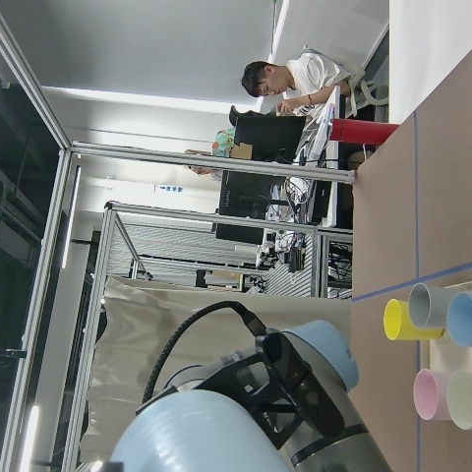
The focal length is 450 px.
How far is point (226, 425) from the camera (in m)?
0.26
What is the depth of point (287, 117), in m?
2.14
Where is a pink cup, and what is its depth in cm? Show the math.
Pixel: (431, 383)
Edge pixels: (431, 370), (432, 419)
Size in the image = √((432 - 431)² + (419 - 370)²) = 49 px
Actual size ≈ 7.3 cm
Distance from the camera = focal length × actual size / size in the image = 450 × 7.3 / 49 = 67.0 cm
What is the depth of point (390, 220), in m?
1.12
